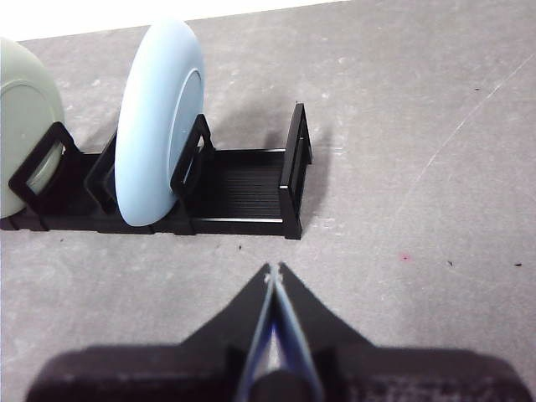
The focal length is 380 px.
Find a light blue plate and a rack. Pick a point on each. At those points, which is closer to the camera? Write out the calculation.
Light blue plate: pixel (162, 98), depth ≈ 28.8 cm
Rack: pixel (237, 192), depth ≈ 42.7 cm
Compare the depths: 28.8 < 42.7
Answer: light blue plate
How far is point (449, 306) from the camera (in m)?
0.307
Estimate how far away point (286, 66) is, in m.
0.586
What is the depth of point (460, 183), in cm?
38.2
